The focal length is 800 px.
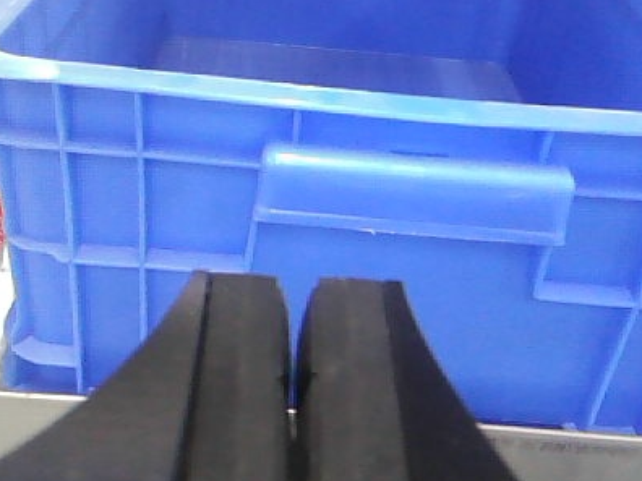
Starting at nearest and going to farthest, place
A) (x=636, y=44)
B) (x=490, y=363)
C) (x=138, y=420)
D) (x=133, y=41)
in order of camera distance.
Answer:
(x=138, y=420) < (x=490, y=363) < (x=636, y=44) < (x=133, y=41)

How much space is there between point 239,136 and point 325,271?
7.0cm

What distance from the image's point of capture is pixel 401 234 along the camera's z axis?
0.307 m

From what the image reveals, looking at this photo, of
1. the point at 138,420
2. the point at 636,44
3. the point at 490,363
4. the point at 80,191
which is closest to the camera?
the point at 138,420

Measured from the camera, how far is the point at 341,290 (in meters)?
0.116

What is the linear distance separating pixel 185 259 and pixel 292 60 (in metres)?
0.389

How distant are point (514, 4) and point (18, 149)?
0.480m

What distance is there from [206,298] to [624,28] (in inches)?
16.57

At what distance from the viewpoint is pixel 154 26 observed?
0.604 m

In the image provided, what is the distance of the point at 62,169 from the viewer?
0.963ft

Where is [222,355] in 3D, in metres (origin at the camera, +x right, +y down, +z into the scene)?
(-0.012, 0.014, 0.100)

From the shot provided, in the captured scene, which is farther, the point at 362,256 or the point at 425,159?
the point at 362,256

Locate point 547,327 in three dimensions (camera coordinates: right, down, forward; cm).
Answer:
(9.2, 3.5, 34.0)

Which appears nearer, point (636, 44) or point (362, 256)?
point (362, 256)

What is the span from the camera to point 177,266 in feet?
1.032

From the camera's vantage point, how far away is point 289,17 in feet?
2.199

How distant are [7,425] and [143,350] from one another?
0.975 feet

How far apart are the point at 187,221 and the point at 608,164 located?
0.156 m

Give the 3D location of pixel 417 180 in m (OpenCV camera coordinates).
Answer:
(0.033, -0.021, 0.278)

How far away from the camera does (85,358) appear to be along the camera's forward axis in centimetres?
35.3

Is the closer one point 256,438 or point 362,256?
point 256,438

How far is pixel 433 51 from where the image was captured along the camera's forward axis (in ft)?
2.254

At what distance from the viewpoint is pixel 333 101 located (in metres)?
0.269
